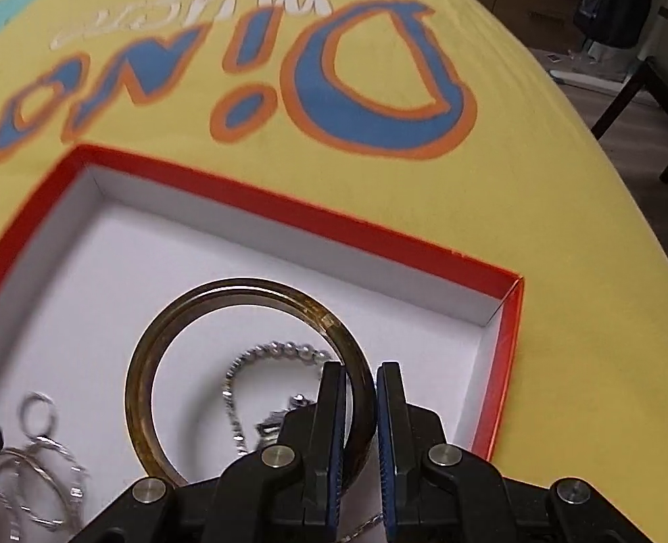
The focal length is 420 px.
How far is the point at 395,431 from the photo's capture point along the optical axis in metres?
0.089

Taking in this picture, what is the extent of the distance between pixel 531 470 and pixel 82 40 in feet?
1.482

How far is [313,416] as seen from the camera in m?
0.100

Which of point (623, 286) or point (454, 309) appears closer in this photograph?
point (454, 309)

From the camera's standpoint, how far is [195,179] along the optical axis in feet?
0.519

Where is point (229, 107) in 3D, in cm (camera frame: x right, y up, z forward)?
(-6.2, 9.5, 22.4)

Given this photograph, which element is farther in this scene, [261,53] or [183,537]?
[261,53]

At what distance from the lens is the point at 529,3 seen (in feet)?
3.909

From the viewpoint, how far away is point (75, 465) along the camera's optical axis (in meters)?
0.130

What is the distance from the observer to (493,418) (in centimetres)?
11.1

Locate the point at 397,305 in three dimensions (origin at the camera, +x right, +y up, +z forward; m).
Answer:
(0.025, -0.014, 0.164)

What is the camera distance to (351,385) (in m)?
0.120

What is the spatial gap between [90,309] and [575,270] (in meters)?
0.230

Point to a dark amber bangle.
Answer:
[188,320]

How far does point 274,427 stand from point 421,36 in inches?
12.12

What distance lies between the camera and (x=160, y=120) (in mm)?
223

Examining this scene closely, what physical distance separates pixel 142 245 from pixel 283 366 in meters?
0.089

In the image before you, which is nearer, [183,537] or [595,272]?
[183,537]
